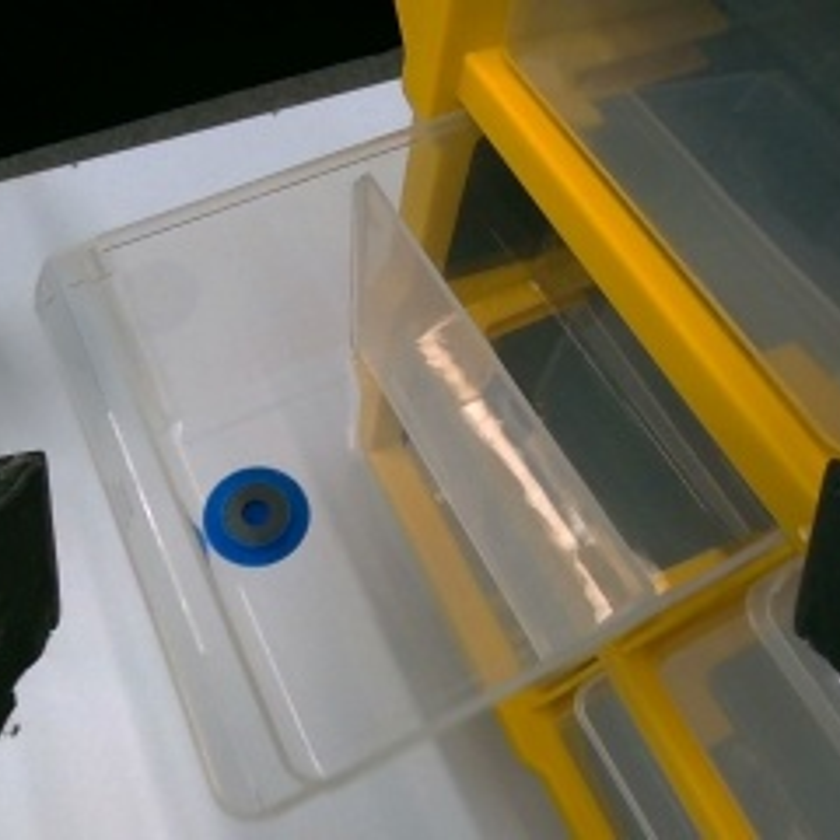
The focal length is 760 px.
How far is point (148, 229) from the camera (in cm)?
16.3
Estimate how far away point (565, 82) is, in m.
0.15
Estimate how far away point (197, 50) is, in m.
1.26
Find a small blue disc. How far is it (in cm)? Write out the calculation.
Location: (253, 516)
Opposite edges: (220, 553), (292, 481)
Apparent size = √((292 - 220)² + (553 - 481)²) = 102 px
Real size ≈ 2.7 cm
Distance = focal length · real size / apparent size = 760 · 2.7 / 102 = 20.1 cm
